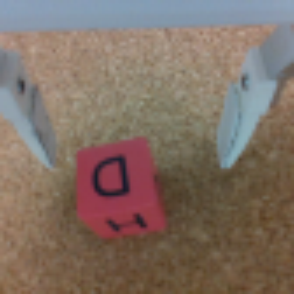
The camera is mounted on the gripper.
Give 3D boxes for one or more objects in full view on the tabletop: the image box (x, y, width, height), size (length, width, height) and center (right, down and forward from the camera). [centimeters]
red letter cube: [77, 136, 87, 102], [3.5, 3.4, 3.6], [-1.1, 2.1, 17.6] cm

